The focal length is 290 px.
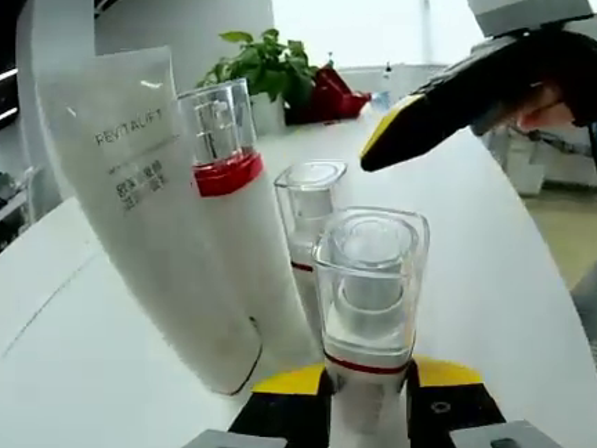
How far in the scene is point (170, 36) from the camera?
2.323 m

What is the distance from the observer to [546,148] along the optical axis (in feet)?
4.944

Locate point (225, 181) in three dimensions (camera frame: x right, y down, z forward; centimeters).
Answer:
(-3.3, -1.8, 12.7)

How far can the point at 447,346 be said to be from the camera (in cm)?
16.2

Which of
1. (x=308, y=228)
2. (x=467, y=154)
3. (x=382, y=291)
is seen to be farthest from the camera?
(x=467, y=154)

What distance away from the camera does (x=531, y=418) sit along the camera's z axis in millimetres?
97

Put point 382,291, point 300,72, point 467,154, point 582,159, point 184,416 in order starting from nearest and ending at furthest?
point 382,291 → point 184,416 → point 467,154 → point 300,72 → point 582,159

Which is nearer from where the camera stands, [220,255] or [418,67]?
[220,255]

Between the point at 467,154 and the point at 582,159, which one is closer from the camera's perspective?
the point at 467,154

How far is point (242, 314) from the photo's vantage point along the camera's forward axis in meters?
0.141

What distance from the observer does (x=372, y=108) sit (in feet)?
3.460

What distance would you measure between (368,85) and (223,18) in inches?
57.85

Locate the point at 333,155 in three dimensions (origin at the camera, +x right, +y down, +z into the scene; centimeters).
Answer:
(6.7, -13.4, 56.2)

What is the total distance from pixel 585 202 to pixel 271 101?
2.479 m

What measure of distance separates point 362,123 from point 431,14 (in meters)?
1.725

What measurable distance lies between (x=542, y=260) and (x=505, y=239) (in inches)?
1.86

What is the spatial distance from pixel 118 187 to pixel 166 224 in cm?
2.4

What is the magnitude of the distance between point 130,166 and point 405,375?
116mm

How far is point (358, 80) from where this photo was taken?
209.6cm

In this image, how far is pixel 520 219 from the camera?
26.4 cm

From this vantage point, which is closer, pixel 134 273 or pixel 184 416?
pixel 134 273

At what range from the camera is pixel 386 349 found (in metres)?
0.074

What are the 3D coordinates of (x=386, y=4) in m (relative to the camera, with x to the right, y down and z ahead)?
(0.582, -1.696, 1.721)
